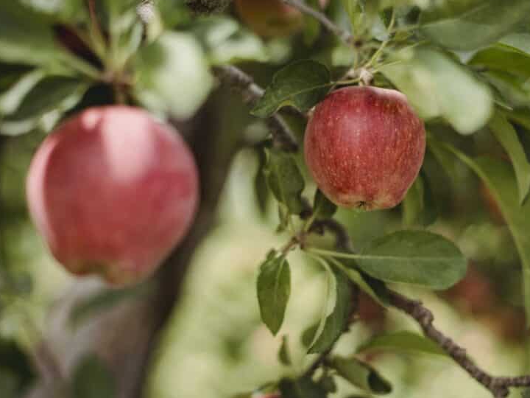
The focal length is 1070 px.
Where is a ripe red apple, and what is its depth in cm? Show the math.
Pixel: (112, 193)
Opposite edges: (100, 275), (124, 107)
Size in pixels = √((124 − 100)² + (275 − 107)²) = 170 px
Real size ≈ 7.8 cm
Distance from the camera = focal length × real size / size in pixels = 1070 × 7.8 / 170 = 49.1 cm
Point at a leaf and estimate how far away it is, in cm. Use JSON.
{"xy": [521, 228], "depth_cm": 51.9}
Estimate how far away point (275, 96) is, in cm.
41.4
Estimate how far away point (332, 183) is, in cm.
43.7
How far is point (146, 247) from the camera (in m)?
0.516
